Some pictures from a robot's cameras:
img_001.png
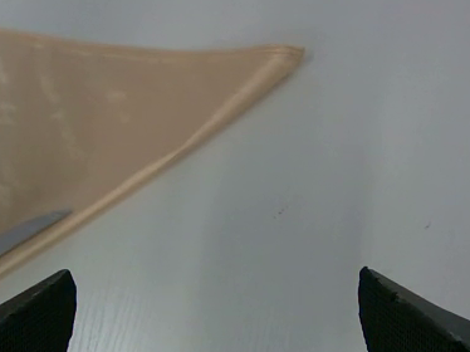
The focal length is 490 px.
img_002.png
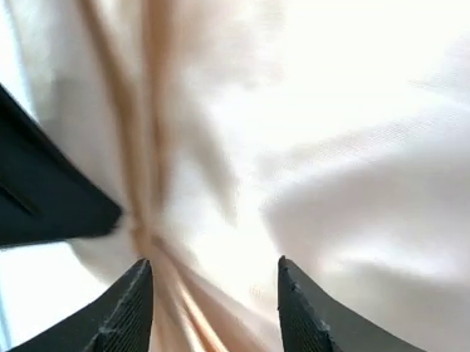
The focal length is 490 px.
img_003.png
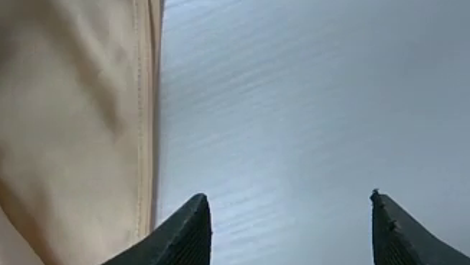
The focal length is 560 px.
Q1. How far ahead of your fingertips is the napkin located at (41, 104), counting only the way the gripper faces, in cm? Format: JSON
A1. {"value_cm": 11}

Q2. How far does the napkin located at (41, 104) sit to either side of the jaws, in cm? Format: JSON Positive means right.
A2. {"right_cm": -12}

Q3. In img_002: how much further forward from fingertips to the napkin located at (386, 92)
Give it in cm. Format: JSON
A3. {"value_cm": 5}

